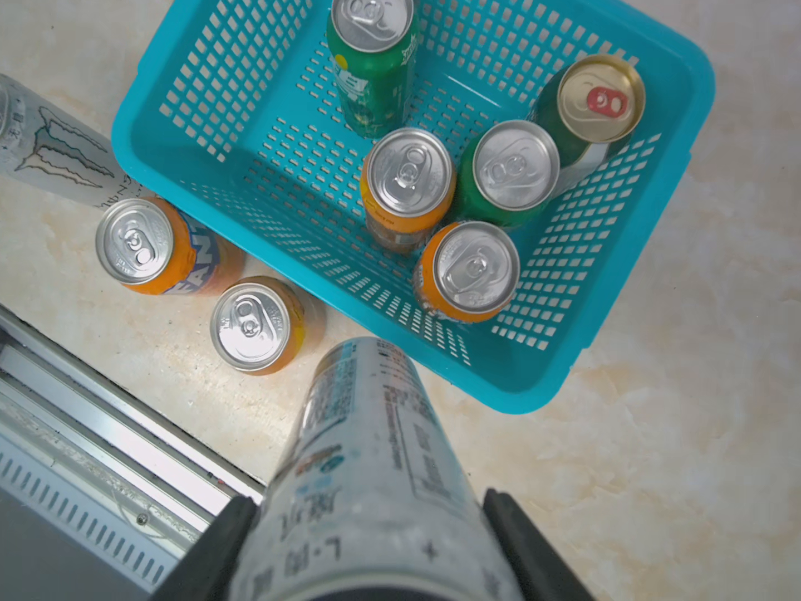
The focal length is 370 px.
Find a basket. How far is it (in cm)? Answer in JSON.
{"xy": [231, 135], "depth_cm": 34.0}
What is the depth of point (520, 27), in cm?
28.7
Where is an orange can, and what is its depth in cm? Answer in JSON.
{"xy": [161, 251], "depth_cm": 24.8}
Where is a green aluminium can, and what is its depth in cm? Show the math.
Position in the image: (373, 24)
Opposite edges: (333, 61), (419, 42)
Apparent size = √((419 - 333)² + (61 - 42)²) = 88 px
Physical size ≈ 6.0 cm
Depth = focal length · physical size / apparent size = 370 · 6.0 / 88 = 25.2 cm
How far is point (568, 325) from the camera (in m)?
0.25
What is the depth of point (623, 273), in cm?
24.1
